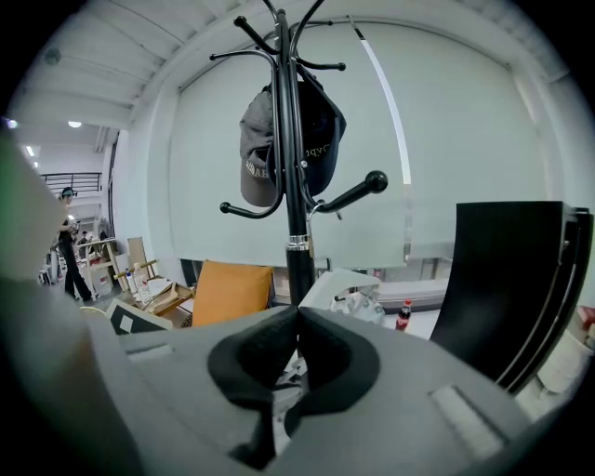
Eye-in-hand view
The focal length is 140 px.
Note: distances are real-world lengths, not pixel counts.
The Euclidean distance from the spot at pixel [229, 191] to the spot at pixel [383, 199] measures 83.2 cm.
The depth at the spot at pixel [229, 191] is 77.0 cm.
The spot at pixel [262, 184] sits 31.0 cm from the camera.
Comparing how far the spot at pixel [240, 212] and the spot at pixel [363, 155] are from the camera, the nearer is the spot at pixel [240, 212].
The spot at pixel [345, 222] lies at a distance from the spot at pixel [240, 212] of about 50.5 cm.
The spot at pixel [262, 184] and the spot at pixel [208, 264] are 56.6 cm apart.
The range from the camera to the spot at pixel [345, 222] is 63.1 cm.
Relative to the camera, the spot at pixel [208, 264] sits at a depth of 64.2 cm.
